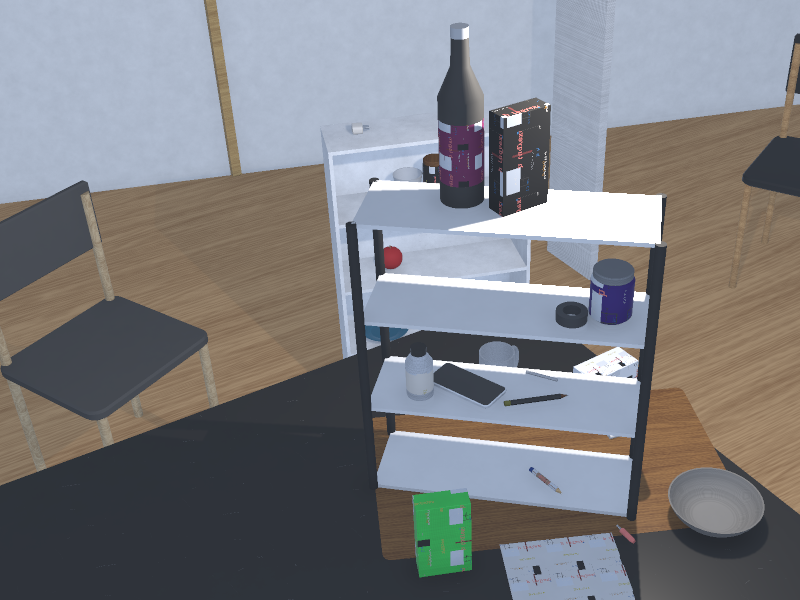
### the depth at the box located at 442,532? A rough figure will do.
174 cm

### Let me know the depth of the bottle located at 461,127. A rough figure will do.
161 cm

### Between the spot at 453,192 and the spot at 157,511, which is at greater depth?
The spot at 157,511

### For this photo, is the spot at 295,463 or the spot at 527,585 closer to the camera?
The spot at 527,585

### How far from the camera would you say the spot at 483,464 is? A rough figure will do.
202 cm

### What's the distance from my viewpoint to the spot at 462,567? A rough figure will do.
180 cm

